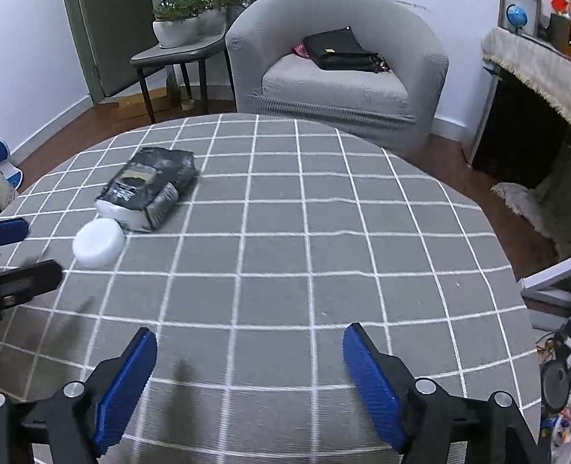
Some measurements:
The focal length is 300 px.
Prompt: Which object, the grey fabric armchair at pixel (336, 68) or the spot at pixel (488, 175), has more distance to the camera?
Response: The spot at pixel (488, 175).

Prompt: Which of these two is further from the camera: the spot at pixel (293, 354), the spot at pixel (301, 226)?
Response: The spot at pixel (301, 226).

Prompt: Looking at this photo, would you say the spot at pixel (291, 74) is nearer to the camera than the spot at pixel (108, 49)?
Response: Yes.

